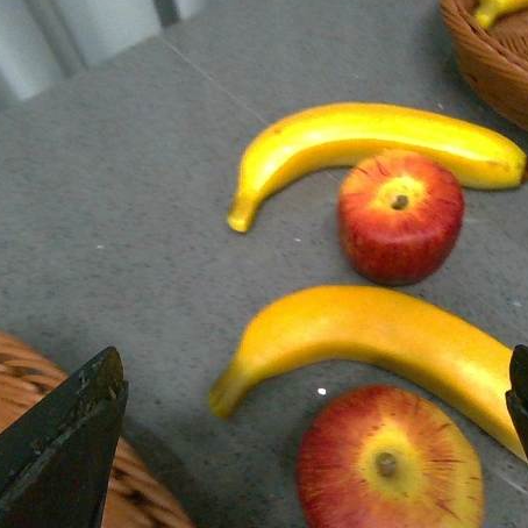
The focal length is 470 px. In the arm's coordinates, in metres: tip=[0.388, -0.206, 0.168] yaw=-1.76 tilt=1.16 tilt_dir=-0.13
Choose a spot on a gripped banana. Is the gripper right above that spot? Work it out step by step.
Gripped banana: pixel (383, 327)
Going straight down, the gripper lands at: (316, 451)
Error right in the picture ≈ 0.035 m
Error up in the picture ≈ 0.062 m
Picture right, in the arm's axes = (cos(yaw), sin(yaw)) = (cos(-1.76), sin(-1.76)) = (-0.188, -0.982)
Picture up, in the arm's axes = (-sin(yaw), cos(yaw)) = (0.982, -0.188)
Move = error right · picture right + error up · picture up = 0.035 · (-0.188, -0.982) + 0.062 · (0.982, -0.188) = (0.054, -0.046) m
Goal = tip + move = (0.388, -0.206) + (0.054, -0.046) = (0.442, -0.252) m
Distance to move = √(0.054² + (-0.046)²) = 0.071 m
Lined up (within 0.02 m)? 0.071 ≥ 0.02, so no
